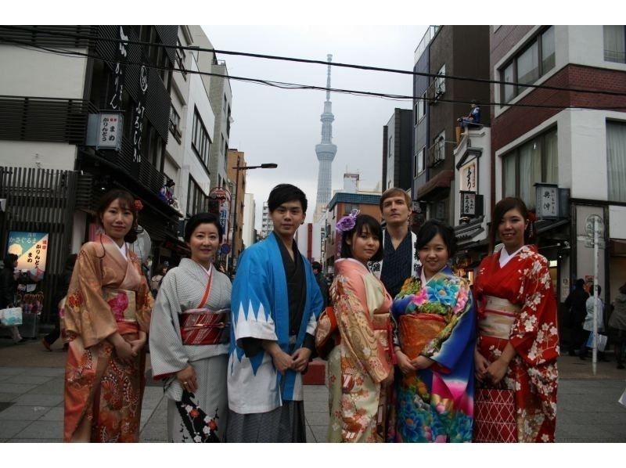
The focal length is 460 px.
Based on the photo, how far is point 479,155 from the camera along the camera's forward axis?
53.6 feet

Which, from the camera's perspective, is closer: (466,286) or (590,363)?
(466,286)

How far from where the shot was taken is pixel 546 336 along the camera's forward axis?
2.71 meters

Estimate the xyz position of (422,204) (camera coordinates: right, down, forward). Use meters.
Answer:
(5.48, -1.47, 23.11)

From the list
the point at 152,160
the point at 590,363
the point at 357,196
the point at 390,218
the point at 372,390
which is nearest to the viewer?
the point at 372,390

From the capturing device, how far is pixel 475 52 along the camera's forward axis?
19672 mm

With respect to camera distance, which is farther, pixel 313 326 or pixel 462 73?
pixel 462 73

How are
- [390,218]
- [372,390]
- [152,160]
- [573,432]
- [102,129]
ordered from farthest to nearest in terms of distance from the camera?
[152,160], [102,129], [573,432], [390,218], [372,390]

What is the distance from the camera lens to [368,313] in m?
2.72

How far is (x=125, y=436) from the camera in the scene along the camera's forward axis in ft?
9.34

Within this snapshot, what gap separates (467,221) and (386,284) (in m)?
14.8

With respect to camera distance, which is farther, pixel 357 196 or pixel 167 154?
pixel 357 196

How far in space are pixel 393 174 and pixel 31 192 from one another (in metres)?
22.9

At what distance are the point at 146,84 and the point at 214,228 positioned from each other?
46.4 feet

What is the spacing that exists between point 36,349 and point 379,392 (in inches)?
301

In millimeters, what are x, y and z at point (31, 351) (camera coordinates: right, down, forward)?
(-4827, 2021, 7902)

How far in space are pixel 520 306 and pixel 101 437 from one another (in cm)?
263

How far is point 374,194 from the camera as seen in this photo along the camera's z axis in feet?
190

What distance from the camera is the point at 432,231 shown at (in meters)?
2.92

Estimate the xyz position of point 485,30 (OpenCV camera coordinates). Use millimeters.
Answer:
(7423, -8736, 19812)

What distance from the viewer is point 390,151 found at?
103 ft

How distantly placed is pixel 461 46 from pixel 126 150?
47.1 ft

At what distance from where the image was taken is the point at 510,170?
1458 centimetres
